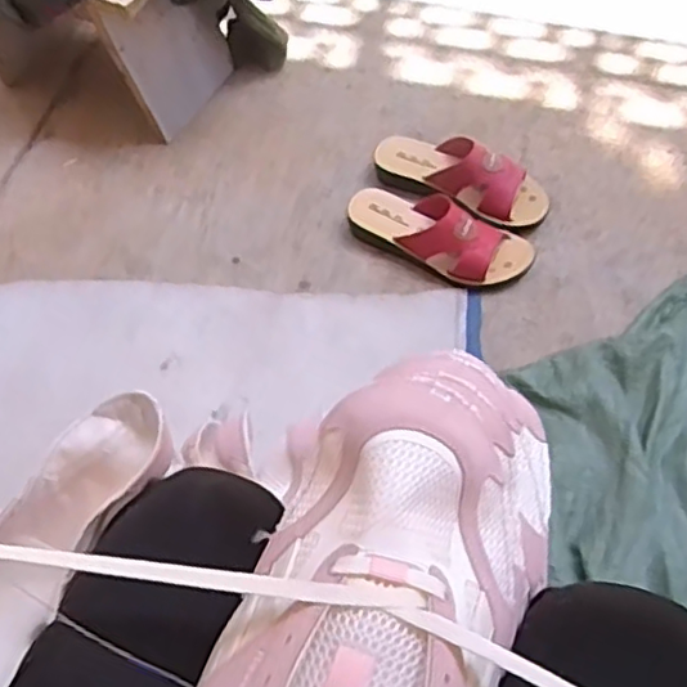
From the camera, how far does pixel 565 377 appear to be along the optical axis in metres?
0.840

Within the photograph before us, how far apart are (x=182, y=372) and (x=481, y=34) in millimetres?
698

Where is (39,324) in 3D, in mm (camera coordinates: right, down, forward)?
(-371, -23, 954)

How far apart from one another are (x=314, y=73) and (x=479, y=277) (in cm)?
45.2

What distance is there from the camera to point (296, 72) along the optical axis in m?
1.157

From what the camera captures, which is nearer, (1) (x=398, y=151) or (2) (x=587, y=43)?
(1) (x=398, y=151)

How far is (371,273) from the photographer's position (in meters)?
0.962

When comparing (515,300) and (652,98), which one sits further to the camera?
(652,98)

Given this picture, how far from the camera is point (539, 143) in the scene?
1.071m

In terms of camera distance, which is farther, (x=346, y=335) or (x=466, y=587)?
(x=346, y=335)

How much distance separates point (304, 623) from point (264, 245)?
730 mm

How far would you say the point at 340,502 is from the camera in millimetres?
357

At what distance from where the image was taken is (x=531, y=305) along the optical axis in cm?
94.0

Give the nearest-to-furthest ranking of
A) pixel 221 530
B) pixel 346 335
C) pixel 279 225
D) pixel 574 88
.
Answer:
pixel 221 530 < pixel 346 335 < pixel 279 225 < pixel 574 88

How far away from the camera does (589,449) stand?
802mm

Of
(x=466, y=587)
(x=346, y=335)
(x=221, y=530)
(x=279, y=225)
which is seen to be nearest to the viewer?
(x=466, y=587)

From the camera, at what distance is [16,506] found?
507 millimetres

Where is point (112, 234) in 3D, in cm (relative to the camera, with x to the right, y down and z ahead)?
(-29.8, -14.0, 101.2)

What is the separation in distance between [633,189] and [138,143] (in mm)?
673

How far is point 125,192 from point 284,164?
21.6 cm

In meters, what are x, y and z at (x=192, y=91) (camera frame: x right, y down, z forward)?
(-0.212, -0.353, 1.102)

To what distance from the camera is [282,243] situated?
3.275ft

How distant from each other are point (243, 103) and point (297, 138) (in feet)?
0.345
